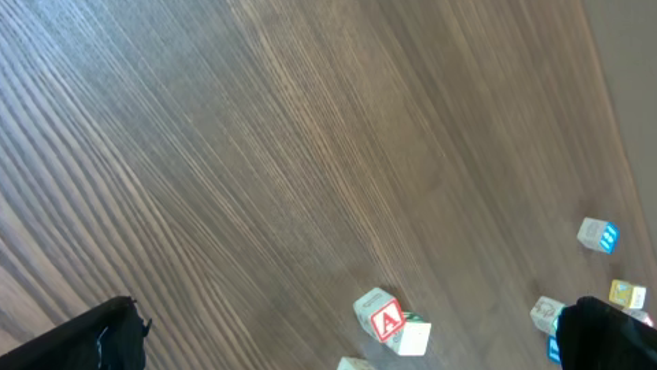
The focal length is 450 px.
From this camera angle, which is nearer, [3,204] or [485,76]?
[3,204]

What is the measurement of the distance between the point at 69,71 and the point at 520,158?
417 millimetres

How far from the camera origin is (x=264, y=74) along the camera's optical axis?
0.339 m

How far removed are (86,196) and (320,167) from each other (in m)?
0.168

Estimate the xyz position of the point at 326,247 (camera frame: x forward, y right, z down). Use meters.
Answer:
(0.380, -0.001, 0.052)

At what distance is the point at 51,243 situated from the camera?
295 mm

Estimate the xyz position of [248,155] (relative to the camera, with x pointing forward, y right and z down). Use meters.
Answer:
(0.342, -0.060, -0.023)

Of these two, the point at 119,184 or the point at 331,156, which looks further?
the point at 331,156

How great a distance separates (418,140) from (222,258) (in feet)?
0.655

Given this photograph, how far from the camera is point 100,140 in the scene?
29.8 cm

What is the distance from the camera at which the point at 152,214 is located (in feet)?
1.044

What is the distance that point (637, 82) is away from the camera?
0.493m

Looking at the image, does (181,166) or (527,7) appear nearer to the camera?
(181,166)

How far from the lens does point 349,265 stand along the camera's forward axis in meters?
0.393

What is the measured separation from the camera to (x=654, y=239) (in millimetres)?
602

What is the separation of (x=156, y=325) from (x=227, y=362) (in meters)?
0.064

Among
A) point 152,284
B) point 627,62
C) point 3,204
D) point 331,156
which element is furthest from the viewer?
point 627,62

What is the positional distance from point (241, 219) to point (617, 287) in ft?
1.676

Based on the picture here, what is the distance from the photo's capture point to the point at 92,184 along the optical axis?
0.984 ft

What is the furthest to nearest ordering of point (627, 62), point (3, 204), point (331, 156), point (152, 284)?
point (627, 62)
point (331, 156)
point (152, 284)
point (3, 204)

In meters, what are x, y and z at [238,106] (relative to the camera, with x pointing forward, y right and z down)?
(0.334, -0.066, -0.059)

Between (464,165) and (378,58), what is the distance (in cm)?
14.1

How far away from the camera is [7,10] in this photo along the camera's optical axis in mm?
268
